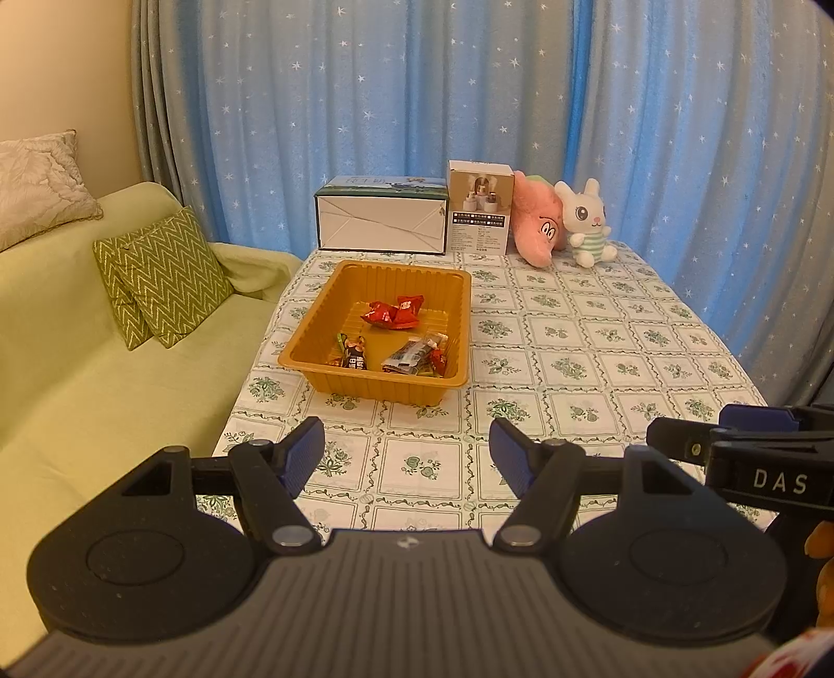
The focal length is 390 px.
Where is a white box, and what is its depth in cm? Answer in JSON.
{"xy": [382, 222], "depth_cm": 78.1}
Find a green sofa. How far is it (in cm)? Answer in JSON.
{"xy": [78, 365], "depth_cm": 91.5}
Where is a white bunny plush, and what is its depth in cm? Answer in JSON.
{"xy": [587, 225], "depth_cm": 74.0}
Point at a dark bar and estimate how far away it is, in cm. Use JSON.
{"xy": [356, 356], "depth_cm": 49.9}
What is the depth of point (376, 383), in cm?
43.4
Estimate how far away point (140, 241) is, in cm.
100.6
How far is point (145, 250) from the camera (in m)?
1.015
